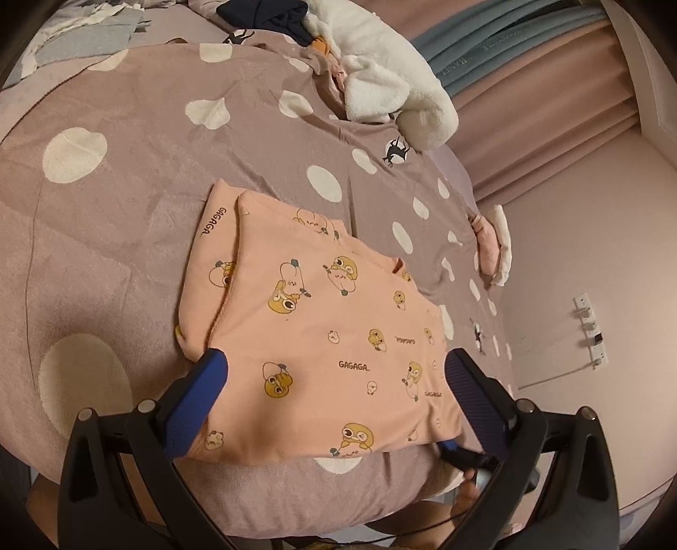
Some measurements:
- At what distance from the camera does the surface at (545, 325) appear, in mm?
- approx. 998 mm
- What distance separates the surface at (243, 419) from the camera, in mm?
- approx. 139 mm
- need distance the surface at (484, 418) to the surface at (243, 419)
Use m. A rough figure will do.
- approx. 0.14 m
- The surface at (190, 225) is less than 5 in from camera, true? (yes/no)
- no
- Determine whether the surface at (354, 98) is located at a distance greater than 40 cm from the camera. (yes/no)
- yes
